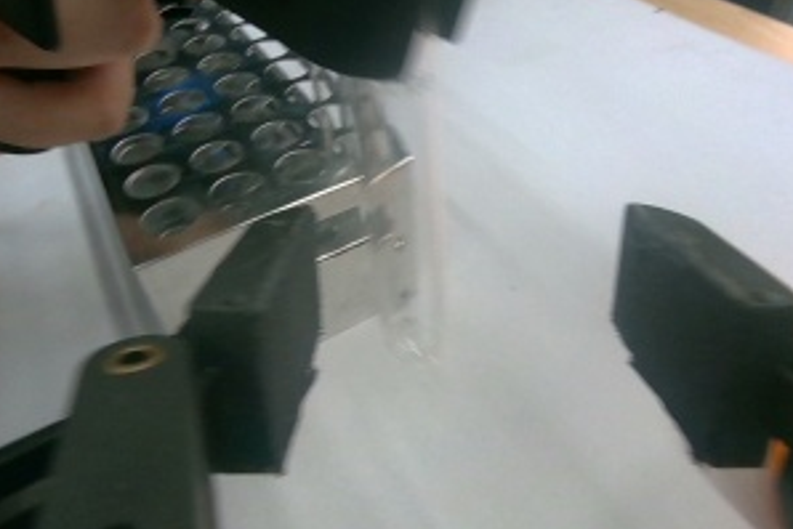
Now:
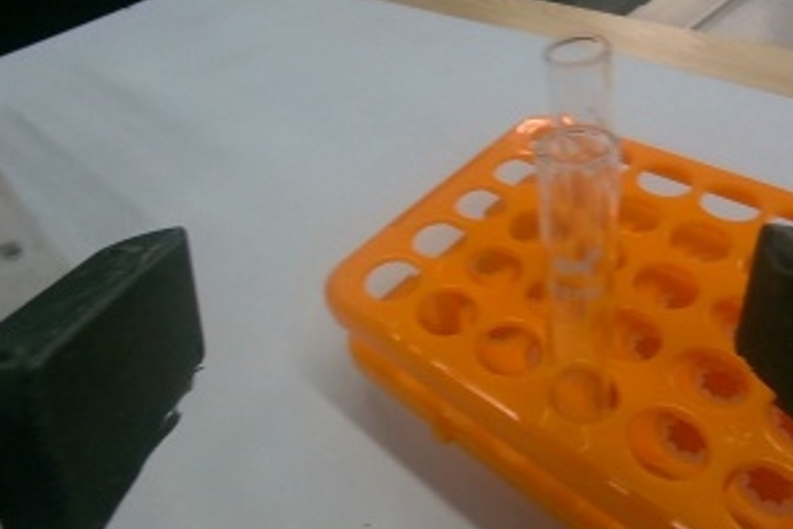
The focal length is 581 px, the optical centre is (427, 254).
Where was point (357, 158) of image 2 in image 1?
[694, 206]
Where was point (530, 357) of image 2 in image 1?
out of view
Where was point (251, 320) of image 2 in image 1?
[612, 375]
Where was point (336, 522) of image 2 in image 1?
out of view
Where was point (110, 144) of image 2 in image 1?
[413, 125]
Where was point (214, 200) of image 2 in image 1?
[540, 218]
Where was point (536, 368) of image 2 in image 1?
out of view
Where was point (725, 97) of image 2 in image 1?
out of view
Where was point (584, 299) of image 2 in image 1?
out of view
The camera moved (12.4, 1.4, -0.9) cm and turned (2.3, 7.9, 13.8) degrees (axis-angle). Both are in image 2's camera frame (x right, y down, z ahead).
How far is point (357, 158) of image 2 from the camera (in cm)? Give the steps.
In image 1: (694, 206)
Lens distortion: small
Corrected for the turn = (694, 206) rotated by (-2.3, -7.9, -13.8) degrees = (587, 181)
Disparity in x = 587 - 357 = 230 px
Pixels from centre = 587 - 427 = 160 px
Depth = (focal length * move right - pixels from centre * move ahead) / disparity = (581 * 12.4 - 160 * (-0.9)) / 230 = (7204.4 - (-144)) / 230 = 7348.4 / 230 = 31.9 cm
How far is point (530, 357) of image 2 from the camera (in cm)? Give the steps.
In image 1: out of view, so can't triangulate
Depth by eye ≈ 15.7 cm
